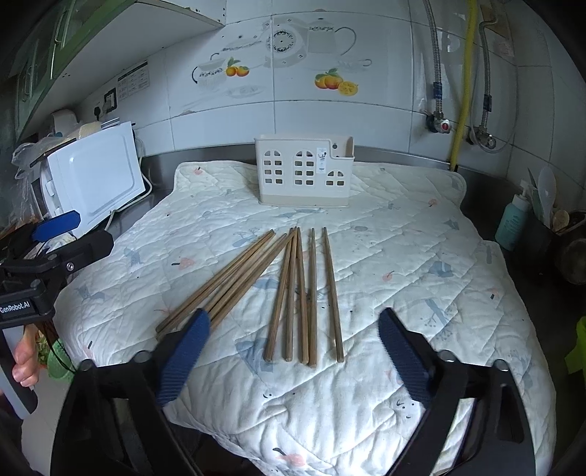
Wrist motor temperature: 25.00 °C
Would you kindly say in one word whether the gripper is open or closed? Open
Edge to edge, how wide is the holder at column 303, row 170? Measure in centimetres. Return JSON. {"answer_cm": 18.7}
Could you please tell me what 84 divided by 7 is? It is 12
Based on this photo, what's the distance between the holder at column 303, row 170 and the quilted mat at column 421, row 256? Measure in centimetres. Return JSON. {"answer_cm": 26.3}
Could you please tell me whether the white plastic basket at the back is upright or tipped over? The white basket is upright.
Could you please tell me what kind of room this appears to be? A kitchen
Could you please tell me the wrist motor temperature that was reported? 25.00 °C
